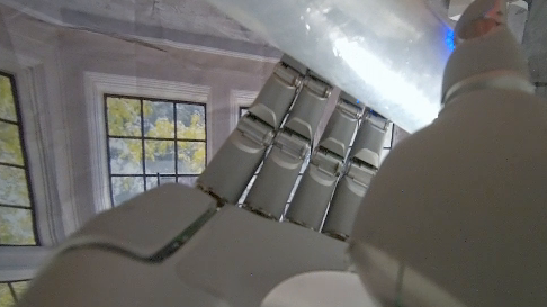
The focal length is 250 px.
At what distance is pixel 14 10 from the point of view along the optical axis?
0.45 meters

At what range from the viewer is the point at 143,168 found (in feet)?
1.72

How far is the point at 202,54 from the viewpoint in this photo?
1.673 ft

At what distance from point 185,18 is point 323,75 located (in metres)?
0.47

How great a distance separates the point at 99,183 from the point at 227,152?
51.5 cm

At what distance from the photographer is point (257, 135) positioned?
104 mm

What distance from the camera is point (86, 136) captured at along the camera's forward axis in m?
0.50

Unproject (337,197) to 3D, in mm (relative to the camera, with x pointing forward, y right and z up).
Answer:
(106, 28, -18)

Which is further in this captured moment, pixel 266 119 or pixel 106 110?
pixel 106 110

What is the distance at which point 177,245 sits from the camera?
64 millimetres

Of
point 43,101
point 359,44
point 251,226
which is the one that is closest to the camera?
point 251,226

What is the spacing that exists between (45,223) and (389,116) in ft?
2.04

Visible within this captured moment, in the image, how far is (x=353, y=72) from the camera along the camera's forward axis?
107 mm

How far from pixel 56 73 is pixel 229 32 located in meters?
0.29

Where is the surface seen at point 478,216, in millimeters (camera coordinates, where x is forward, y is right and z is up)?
(41, 39, -11)

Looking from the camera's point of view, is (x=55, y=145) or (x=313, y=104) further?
(x=55, y=145)

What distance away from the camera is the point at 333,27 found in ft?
0.32

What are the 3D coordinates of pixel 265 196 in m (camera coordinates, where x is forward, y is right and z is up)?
(0.097, -0.003, -0.015)

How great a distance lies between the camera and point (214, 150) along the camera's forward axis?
0.54 m

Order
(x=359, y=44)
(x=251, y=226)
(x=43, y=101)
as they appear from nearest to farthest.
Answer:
1. (x=251, y=226)
2. (x=359, y=44)
3. (x=43, y=101)

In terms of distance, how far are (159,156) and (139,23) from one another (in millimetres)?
218

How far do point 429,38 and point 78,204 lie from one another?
0.60m
